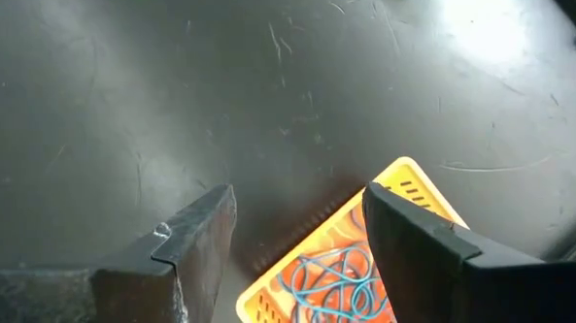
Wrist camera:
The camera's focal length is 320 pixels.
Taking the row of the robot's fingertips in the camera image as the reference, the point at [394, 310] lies below it.
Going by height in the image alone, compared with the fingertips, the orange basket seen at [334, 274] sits lower.
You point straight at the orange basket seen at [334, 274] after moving 4 centimeters to the right and 13 centimeters down.
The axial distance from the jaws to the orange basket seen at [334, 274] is 11 centimeters.
